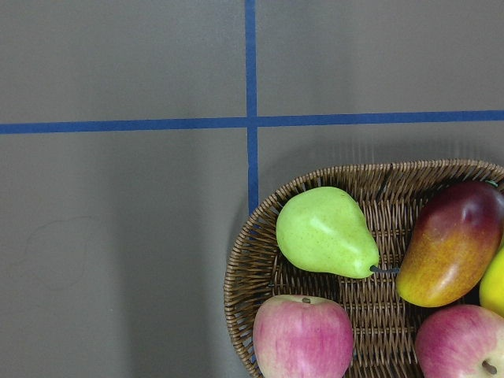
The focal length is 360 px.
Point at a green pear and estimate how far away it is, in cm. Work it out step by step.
Pixel: (324, 236)
Edges: (276, 222), (373, 237)
Apparent span = √((373 − 276)² + (237 − 222)²) = 98 px
Real span ≈ 8.0 cm
Distance from the camera = focal length × real span ÷ apparent span = 360 × 8.0 ÷ 98 = 29.4 cm
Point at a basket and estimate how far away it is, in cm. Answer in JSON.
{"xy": [390, 192], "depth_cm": 33.6}
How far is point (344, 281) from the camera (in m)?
0.344
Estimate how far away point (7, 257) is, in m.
0.365
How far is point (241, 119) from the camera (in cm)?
35.9
